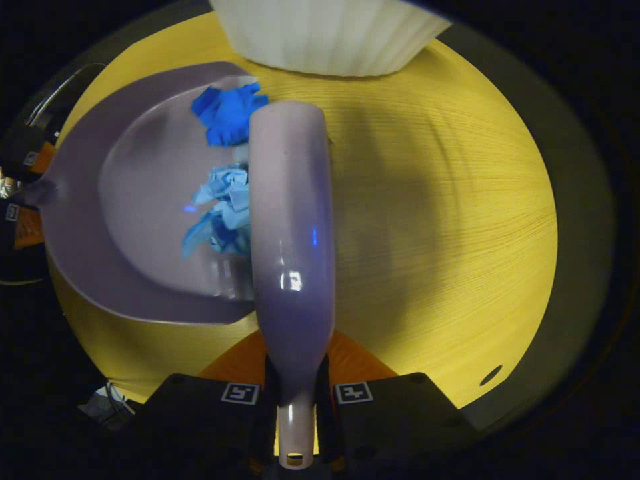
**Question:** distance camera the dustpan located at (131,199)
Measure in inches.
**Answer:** Roughly 5 in from the viewpoint.

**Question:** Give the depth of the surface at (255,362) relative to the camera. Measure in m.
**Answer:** Estimated at 0.09 m.

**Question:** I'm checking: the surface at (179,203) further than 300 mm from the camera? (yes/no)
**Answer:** No.

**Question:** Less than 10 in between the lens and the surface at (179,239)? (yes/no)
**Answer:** Yes.

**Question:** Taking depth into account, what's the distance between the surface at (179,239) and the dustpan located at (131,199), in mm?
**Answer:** Roughly 70 mm in a straight line.

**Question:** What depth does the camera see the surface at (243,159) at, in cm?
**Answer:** It's about 13 cm away.

